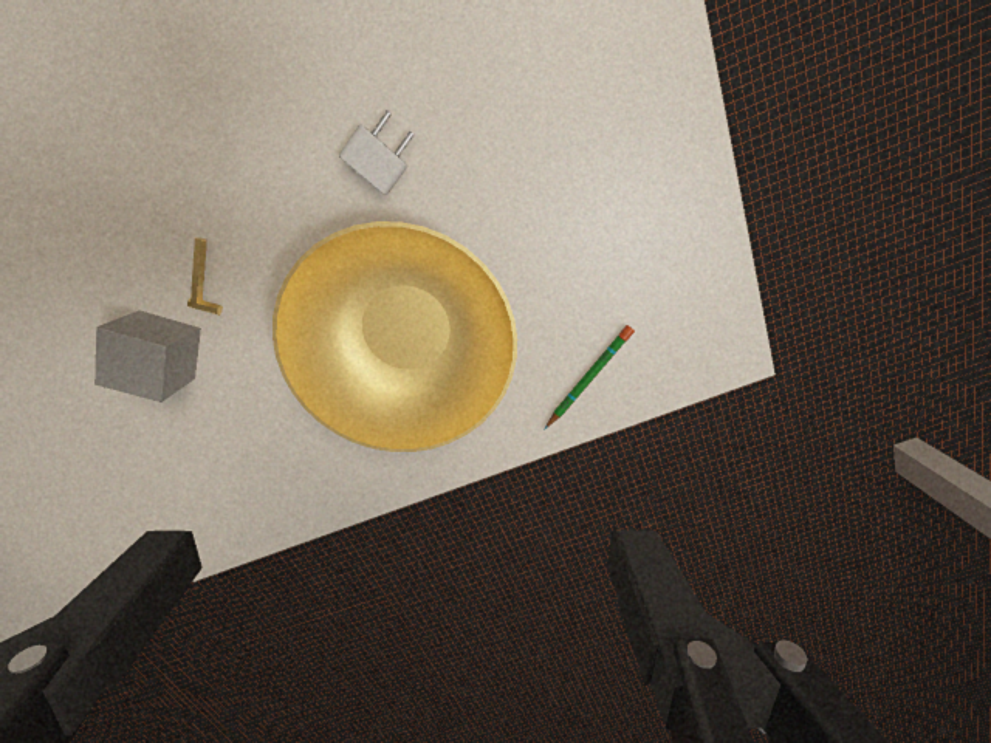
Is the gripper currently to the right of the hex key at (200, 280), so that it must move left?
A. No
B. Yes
B
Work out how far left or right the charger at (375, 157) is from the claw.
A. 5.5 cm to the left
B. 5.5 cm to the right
A
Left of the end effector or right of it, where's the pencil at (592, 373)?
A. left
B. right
B
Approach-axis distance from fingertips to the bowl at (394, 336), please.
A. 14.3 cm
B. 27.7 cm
B
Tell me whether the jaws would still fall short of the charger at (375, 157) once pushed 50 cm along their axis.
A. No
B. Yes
A
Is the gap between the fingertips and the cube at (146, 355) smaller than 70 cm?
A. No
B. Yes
B
